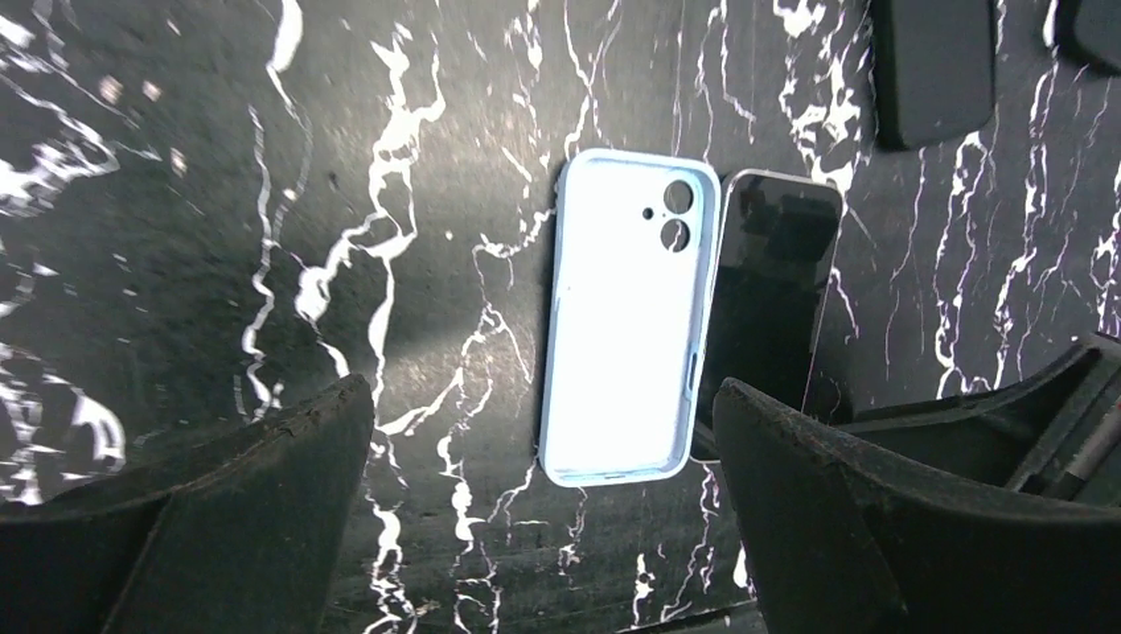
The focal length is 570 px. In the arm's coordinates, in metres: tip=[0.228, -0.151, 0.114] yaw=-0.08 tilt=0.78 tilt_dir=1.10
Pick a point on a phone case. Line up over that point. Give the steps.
Phone case: at (632, 284)
Where the gripper would land: (460, 325)
Offset right in the picture ≈ 0.079 m
Offset up in the picture ≈ 0.015 m
Picture right, in the arm's axes = (cos(yaw), sin(yaw)) = (cos(-0.08), sin(-0.08)) = (0.997, -0.080)
Picture up, in the arm's axes = (-sin(yaw), cos(yaw)) = (0.080, 0.997)
Move = offset right × picture right + offset up × picture up = 0.079 × (0.997, -0.080) + 0.015 × (0.080, 0.997) = (0.080, 0.009) m
New position = tip + move = (0.228, -0.151) + (0.080, 0.009) = (0.308, -0.142) m
Distance to move = √(0.080² + 0.009²) = 0.081 m
Lined up before the move (within 0.02 m)? 0.081 ≥ 0.02, so no
